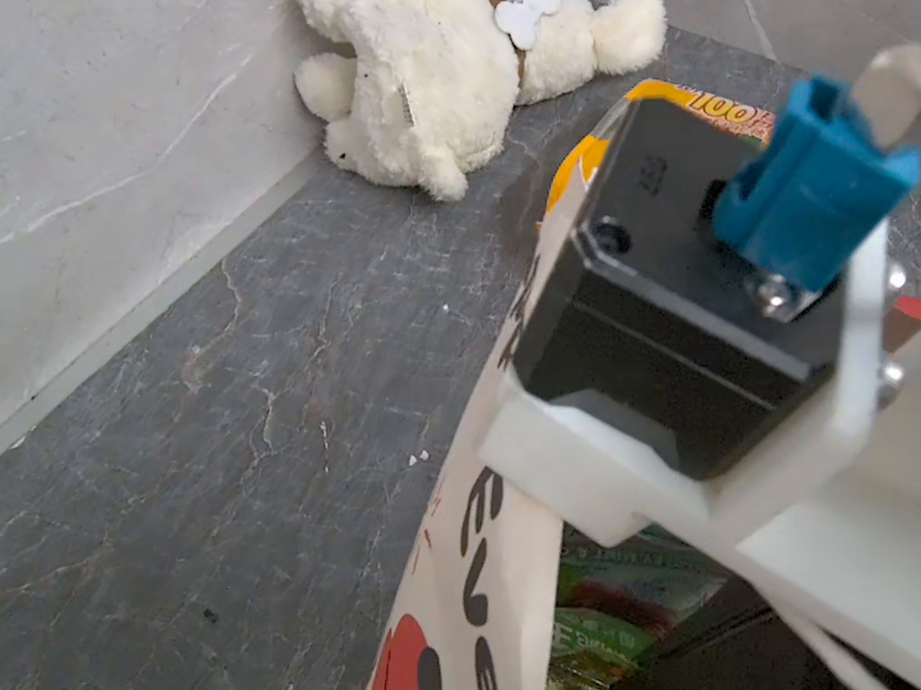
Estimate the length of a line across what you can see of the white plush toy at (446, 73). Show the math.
Actual size ≈ 28.7 cm
Endpoints: (299, 92), (662, 46)
Size in pixels = √((662 - 299)² + (92 - 46)²) = 366 px
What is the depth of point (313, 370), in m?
0.465
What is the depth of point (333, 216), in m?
0.541
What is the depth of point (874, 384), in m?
0.089
